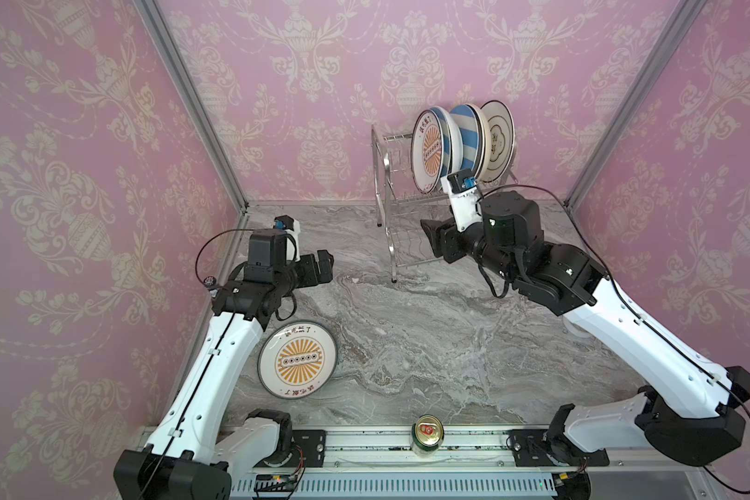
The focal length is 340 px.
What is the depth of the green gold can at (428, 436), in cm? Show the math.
Edges: (410, 436), (445, 436)
Physical size ~ 6.7 cm
Apparent size = 445 - 410 = 35 px
Depth = focal length * physical size / apparent size = 340 * 6.7 / 35 = 65.1 cm
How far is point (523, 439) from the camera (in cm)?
76.0
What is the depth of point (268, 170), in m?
1.17
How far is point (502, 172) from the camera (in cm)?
82.2
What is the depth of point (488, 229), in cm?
45.9
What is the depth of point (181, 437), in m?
0.40
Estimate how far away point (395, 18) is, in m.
0.81
